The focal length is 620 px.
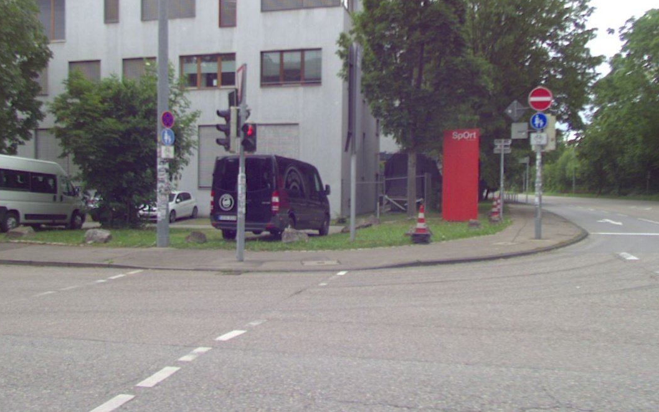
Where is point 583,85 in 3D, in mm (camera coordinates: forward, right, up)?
(29067, 11524, 5329)

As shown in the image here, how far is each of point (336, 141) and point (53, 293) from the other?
76.0 feet

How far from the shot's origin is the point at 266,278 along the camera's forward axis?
462 inches

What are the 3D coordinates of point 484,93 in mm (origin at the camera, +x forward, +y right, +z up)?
(22664, 5540, 3929)

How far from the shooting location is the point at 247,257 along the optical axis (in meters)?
14.4

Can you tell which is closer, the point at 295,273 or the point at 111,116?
the point at 295,273

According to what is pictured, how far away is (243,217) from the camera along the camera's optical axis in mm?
13281

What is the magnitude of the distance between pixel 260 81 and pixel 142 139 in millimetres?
14308

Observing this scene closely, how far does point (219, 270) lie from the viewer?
12.7 metres

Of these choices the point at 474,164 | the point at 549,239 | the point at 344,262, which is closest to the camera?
the point at 344,262

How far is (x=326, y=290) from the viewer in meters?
10.0

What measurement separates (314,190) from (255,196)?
3596 mm

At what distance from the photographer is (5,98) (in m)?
22.1

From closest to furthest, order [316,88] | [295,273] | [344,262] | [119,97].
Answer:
[295,273] → [344,262] → [119,97] → [316,88]

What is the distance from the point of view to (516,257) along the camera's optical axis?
13958mm

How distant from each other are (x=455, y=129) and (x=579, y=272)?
17.3 meters

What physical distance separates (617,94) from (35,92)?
49960 mm

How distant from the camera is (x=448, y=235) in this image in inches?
717

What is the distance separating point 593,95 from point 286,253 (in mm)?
22661

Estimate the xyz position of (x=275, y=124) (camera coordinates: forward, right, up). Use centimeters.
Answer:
(3283, -290, 416)

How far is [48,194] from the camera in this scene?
832 inches

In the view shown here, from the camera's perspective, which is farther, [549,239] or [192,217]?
[192,217]

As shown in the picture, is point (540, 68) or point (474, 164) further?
point (540, 68)
